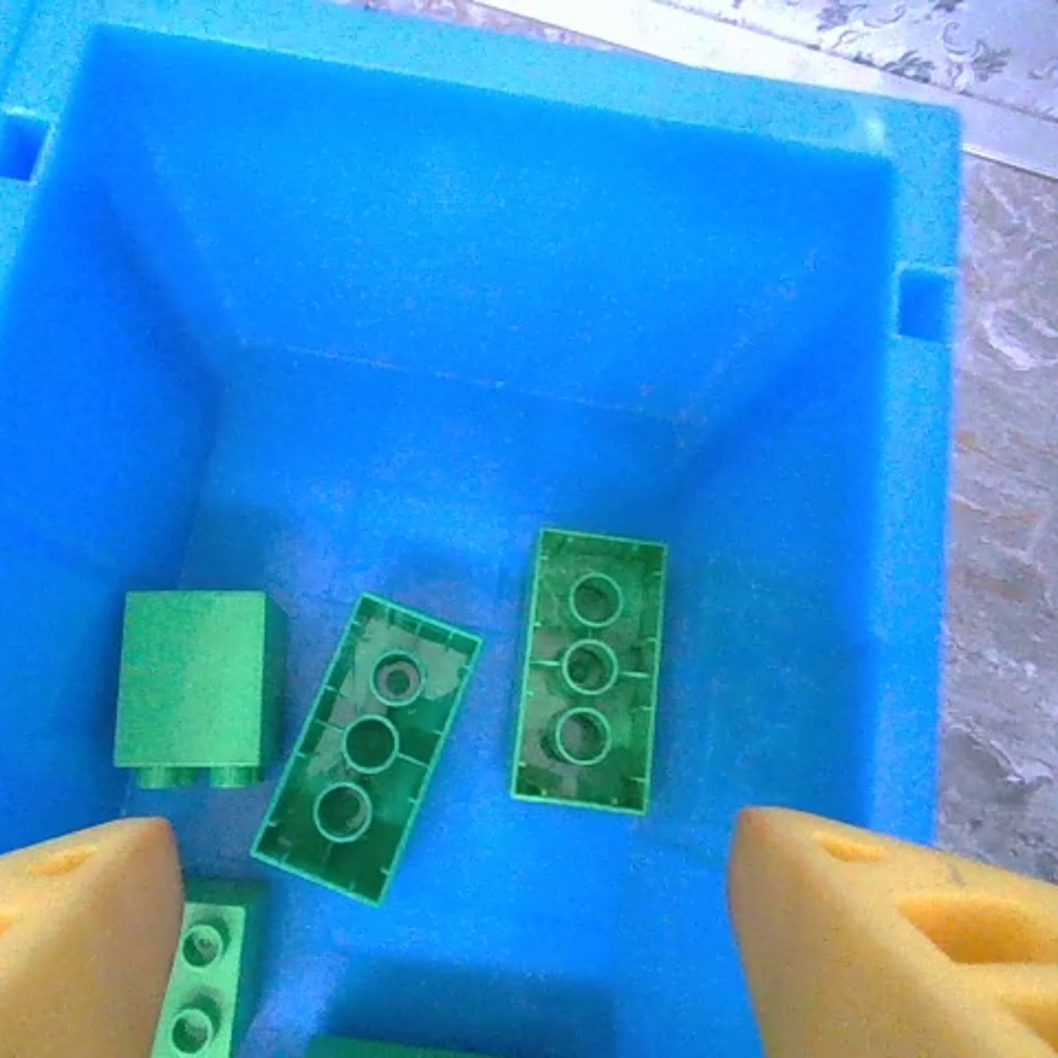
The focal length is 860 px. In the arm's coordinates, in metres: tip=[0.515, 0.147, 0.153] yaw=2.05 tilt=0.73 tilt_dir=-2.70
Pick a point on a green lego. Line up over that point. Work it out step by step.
Green lego: at (342, 814)
Spot straight below the gripper: (436, 818)
Offset right in the image ≈ -0.022 m
Offset up in the image ≈ 0.001 m
Image right, in the arm's axes = (cos(yaw), sin(yaw)) = (cos(2.05), sin(2.05)) = (-0.461, 0.887)
Image up, in the arm's axes = (-sin(yaw), cos(yaw)) = (-0.887, -0.461)
Move = offset right × image right + offset up × image up = -0.022 × (-0.461, 0.887) + 0.001 × (-0.887, -0.461) = (0.009, -0.020) m
Goal = tip + move = (0.515, 0.147) + (0.009, -0.020) = (0.524, 0.127) m
Length of the move = √(0.009² + (-0.020)²) = 0.022 m
Lined up before moving (within 0.02 m)? 0.022 ≥ 0.02, so no
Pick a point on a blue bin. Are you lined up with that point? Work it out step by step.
Blue bin: at (322, 303)
Spot straight below the gripper: (436, 818)
Offset right in the image ≈ -0.027 m
Offset up in the image ≈ 0.122 m
Image right, in the arm's axes = (cos(yaw), sin(yaw)) = (cos(2.05), sin(2.05)) = (-0.461, 0.887)
Image up, in the arm's axes = (-sin(yaw), cos(yaw)) = (-0.887, -0.461)
Move = offset right × image right + offset up × image up = -0.027 × (-0.461, 0.887) + 0.122 × (-0.887, -0.461) = (-0.096, -0.080) m
Goal = tip + move = (0.515, 0.147) + (-0.096, -0.080) = (0.419, 0.067) m
Length of the move = √((-0.096)² + (-0.080)²) = 0.125 m
Lined up (within 0.02 m)? 0.125 ≥ 0.02, so no
